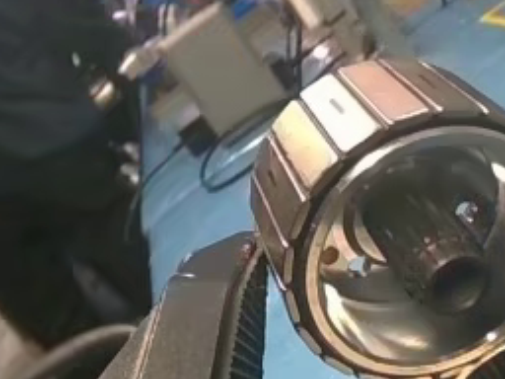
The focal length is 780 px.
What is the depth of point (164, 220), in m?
0.970
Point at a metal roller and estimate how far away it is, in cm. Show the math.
Pixel: (411, 206)
Edges: (354, 65), (476, 362)
Size in the image = √((476 − 354)² + (362 − 65)²) = 321 px
Actual size ≈ 4.0 cm
Distance = focal length × actual size / size in the image = 780 × 4.0 / 321 = 9.7 cm
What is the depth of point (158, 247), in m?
0.917
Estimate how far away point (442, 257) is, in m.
0.085
